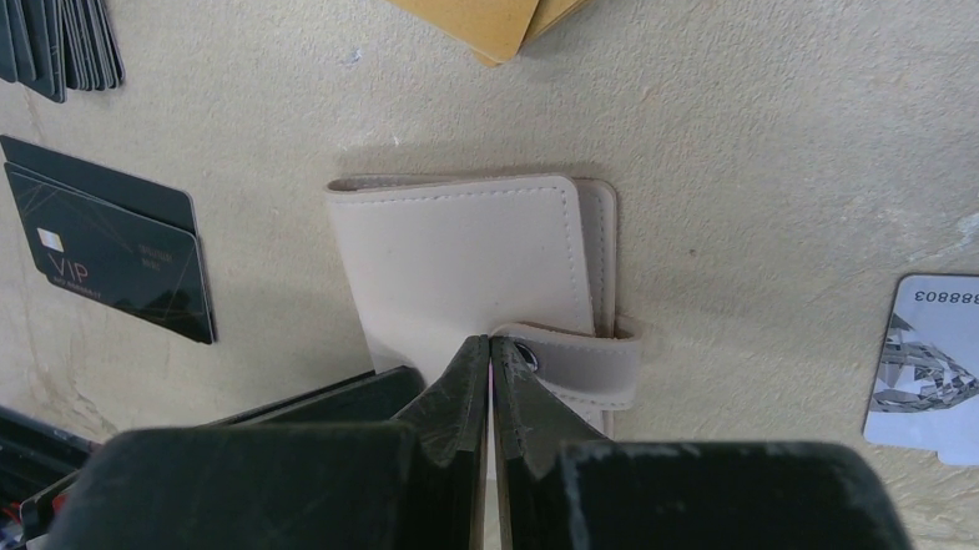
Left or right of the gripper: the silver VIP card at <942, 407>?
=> Right.
